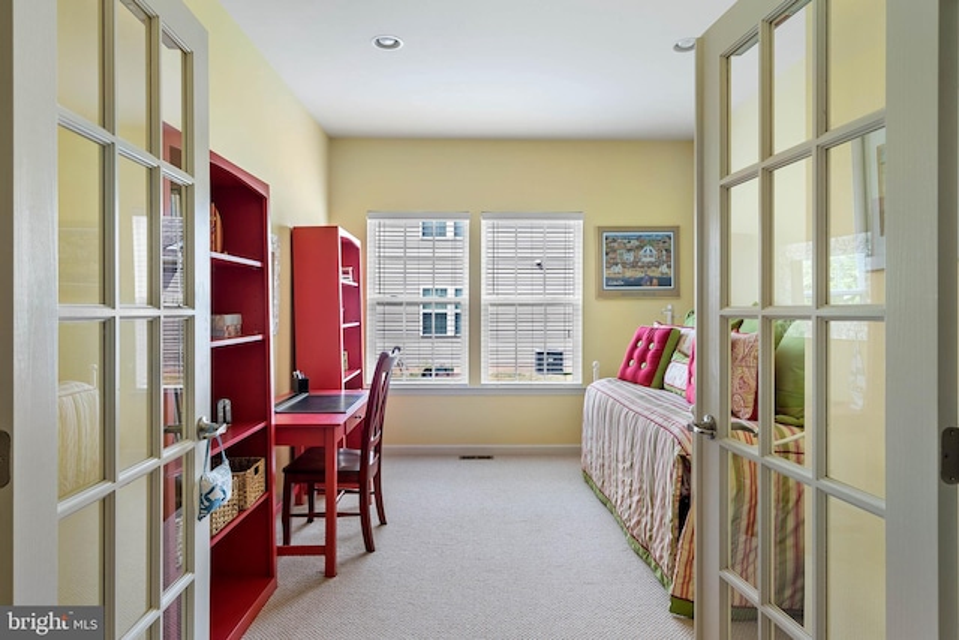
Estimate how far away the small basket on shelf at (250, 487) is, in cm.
227.0
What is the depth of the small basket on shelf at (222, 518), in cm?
207.2
